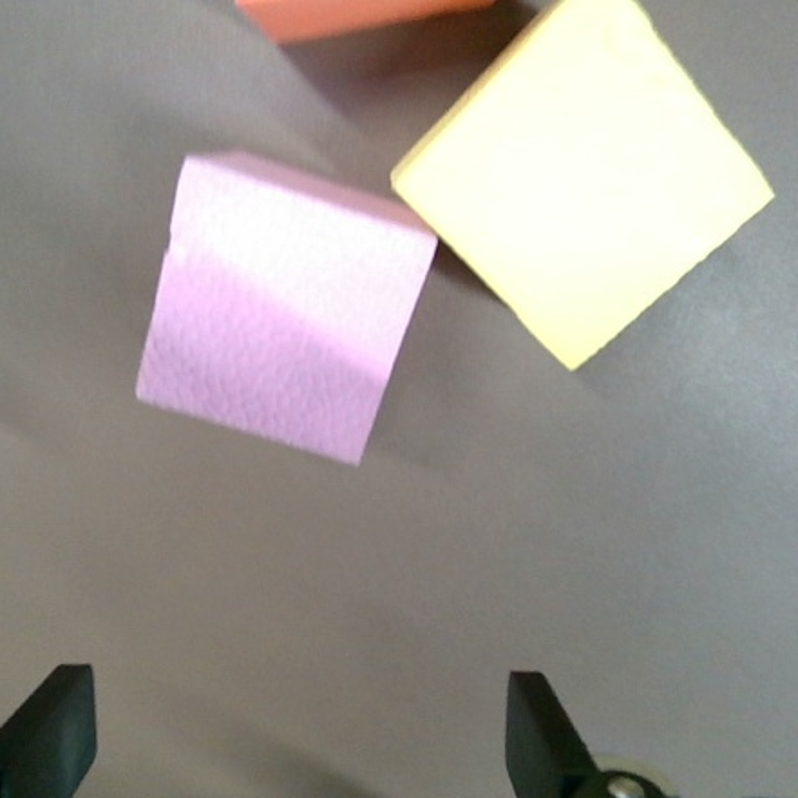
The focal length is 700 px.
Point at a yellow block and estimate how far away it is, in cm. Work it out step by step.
Position in the image: (583, 176)
Edges: (489, 70), (685, 272)
Size in the image = √((685 − 489)² + (272 − 70)²) = 281 px
Physical size ≈ 6.4 cm
Depth = focal length × physical size ÷ size in the image = 700 × 6.4 ÷ 281 = 15.9 cm
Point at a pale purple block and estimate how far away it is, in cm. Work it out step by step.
Position in the image: (294, 270)
Edges: (163, 268), (401, 339)
Size in the image = √((401 − 163)² + (339 − 268)²) = 248 px
Physical size ≈ 5.8 cm
Depth = focal length × physical size ÷ size in the image = 700 × 5.8 ÷ 248 = 16.4 cm
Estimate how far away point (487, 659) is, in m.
0.280
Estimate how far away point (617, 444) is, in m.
0.242
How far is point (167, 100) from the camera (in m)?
0.206
